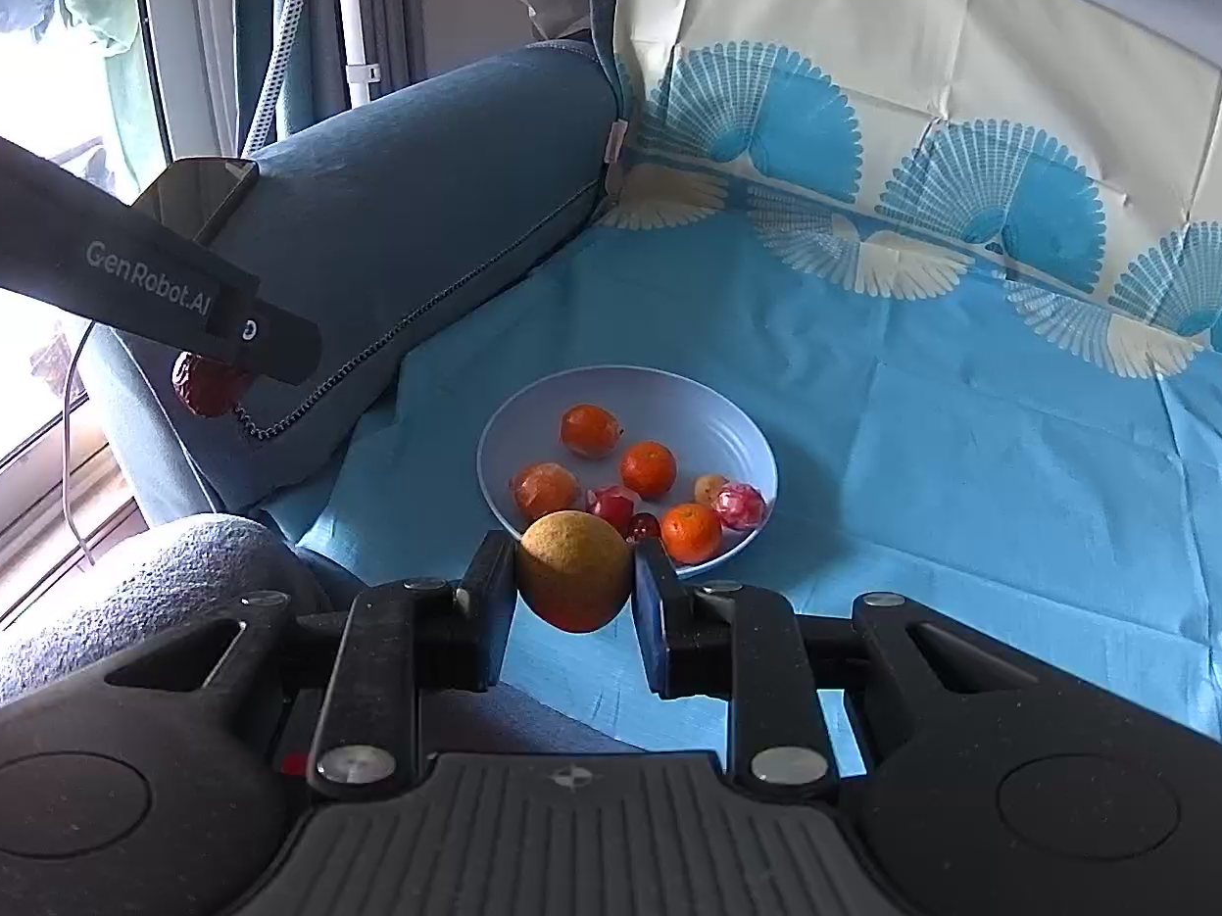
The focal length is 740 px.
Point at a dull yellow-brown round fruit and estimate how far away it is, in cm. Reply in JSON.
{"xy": [573, 569], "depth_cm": 12.5}
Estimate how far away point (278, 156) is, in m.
0.53
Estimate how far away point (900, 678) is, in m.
0.07
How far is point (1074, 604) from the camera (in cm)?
39.3
